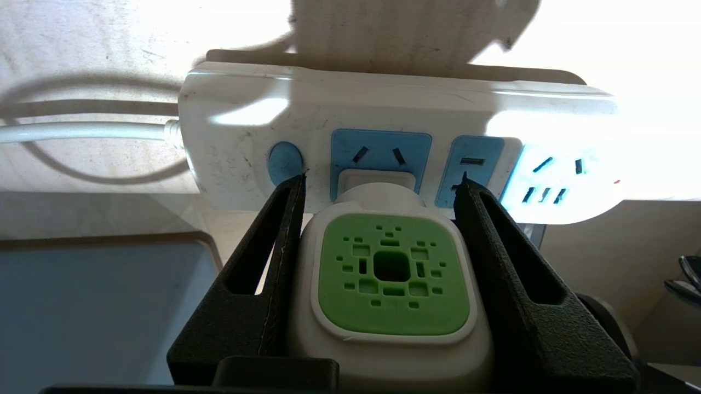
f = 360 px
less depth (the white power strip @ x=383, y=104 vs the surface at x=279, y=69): white power strip @ x=383, y=104
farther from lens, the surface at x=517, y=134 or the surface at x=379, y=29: surface at x=379, y=29
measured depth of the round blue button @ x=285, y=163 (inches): 4.9
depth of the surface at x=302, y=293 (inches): 3.0
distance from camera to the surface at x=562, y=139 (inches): 4.7
